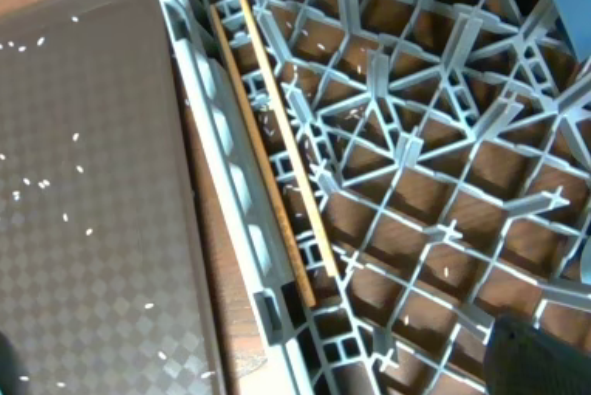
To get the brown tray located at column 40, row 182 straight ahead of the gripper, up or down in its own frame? down
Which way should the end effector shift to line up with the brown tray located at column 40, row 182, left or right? left
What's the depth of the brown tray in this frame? approx. 43.9 cm
